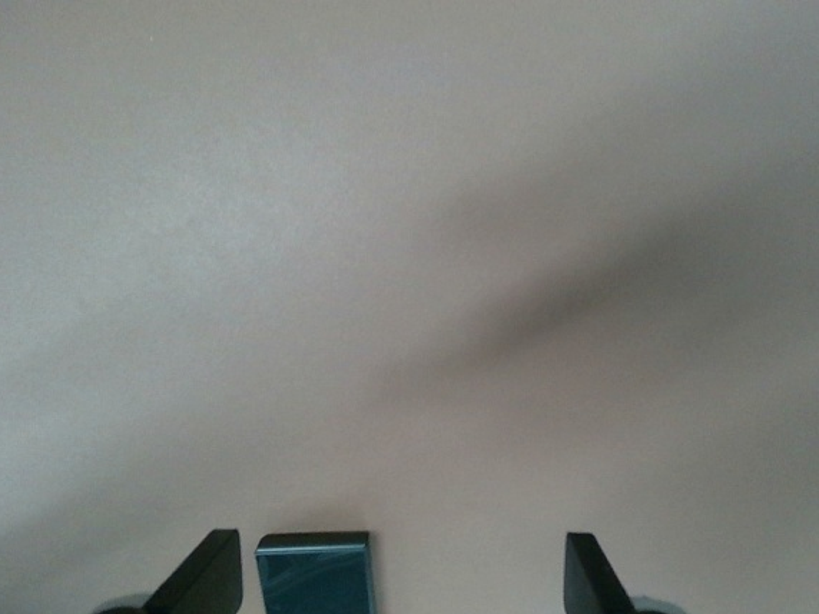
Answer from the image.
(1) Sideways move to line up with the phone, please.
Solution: 0.070 m left
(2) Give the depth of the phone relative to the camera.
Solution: 0.359 m
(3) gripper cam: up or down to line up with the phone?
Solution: Down
